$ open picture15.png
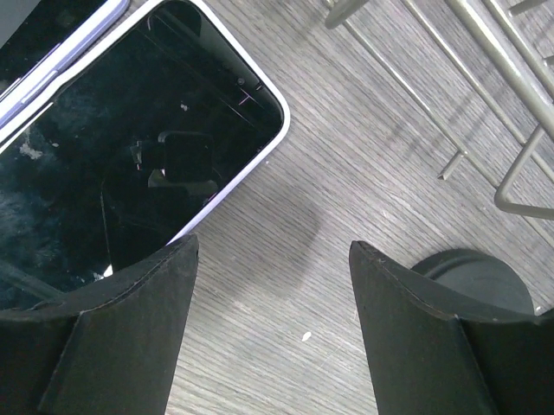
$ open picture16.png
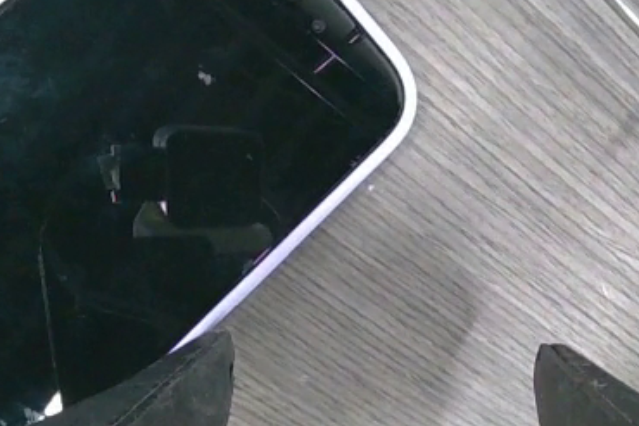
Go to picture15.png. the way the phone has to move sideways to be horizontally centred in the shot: right.
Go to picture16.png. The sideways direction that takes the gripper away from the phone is right.
